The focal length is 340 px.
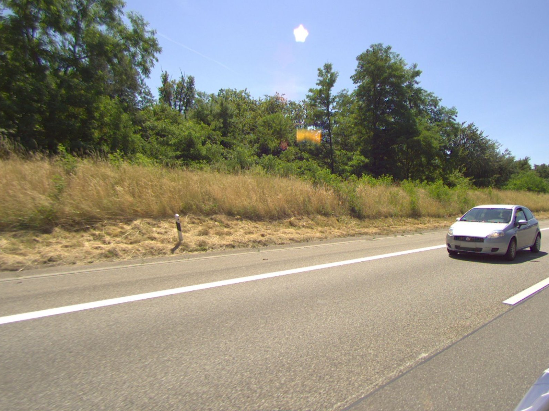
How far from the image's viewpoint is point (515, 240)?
8929 millimetres

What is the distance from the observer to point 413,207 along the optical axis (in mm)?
22360

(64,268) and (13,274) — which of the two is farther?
(64,268)

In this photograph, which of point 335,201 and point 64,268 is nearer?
point 64,268

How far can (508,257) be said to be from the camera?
904 cm

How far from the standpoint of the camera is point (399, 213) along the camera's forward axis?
2087 centimetres

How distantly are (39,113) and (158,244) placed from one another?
15826 millimetres

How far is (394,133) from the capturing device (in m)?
38.1

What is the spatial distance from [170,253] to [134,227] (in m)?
1.74

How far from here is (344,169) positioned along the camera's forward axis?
3768 cm

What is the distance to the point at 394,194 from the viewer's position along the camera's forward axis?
74.8 ft

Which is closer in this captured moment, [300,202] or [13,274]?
[13,274]

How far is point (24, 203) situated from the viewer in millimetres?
9325

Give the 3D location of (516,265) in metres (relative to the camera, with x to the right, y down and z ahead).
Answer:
(5.68, 1.36, 7.87)

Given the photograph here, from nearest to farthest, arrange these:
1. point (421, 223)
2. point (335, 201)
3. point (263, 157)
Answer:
point (335, 201) → point (421, 223) → point (263, 157)

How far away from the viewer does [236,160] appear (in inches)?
1111

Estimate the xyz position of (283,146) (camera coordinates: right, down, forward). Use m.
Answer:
(1.01, -6.19, 36.66)

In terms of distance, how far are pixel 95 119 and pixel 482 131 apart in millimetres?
78722

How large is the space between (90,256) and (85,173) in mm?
4015

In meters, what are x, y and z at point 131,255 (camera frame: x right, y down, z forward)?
(-3.76, 1.26, 9.06)

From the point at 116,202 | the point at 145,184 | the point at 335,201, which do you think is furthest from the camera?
the point at 335,201

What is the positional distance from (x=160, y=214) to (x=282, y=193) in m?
6.48

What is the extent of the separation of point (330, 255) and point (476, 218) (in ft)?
14.9
